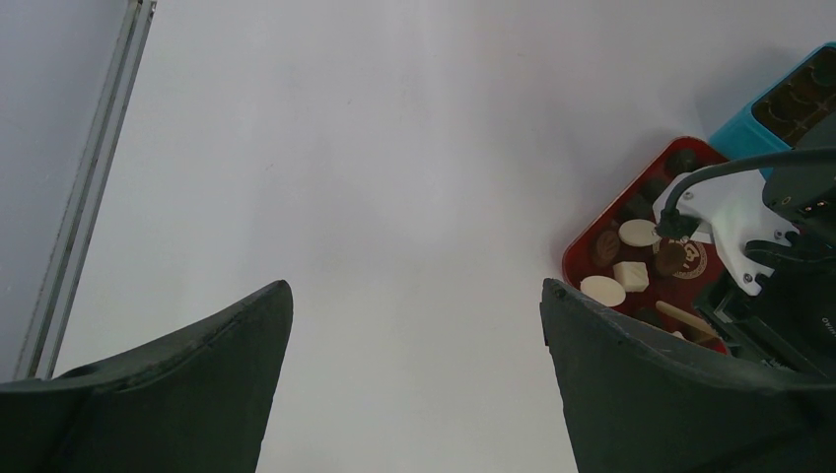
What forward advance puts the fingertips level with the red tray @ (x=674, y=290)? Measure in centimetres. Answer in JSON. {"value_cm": 13.7}
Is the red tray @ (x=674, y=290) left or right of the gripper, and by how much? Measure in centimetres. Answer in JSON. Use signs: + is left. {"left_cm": -24.6}
